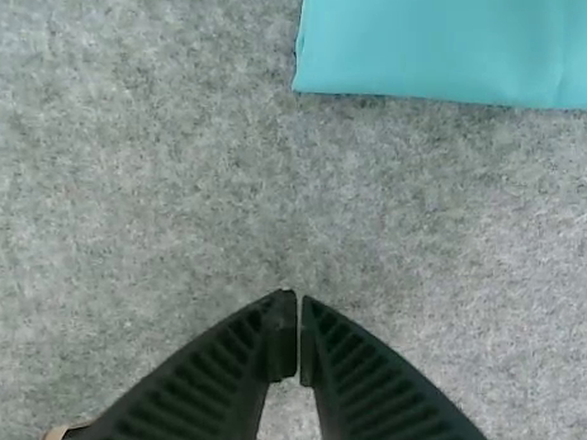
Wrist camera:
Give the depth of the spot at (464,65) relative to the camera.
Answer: 0.207 m
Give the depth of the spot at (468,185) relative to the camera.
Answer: 0.242 m
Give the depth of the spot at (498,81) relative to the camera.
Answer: 0.209 m
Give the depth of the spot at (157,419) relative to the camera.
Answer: 0.092 m
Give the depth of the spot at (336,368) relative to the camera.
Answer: 0.109 m
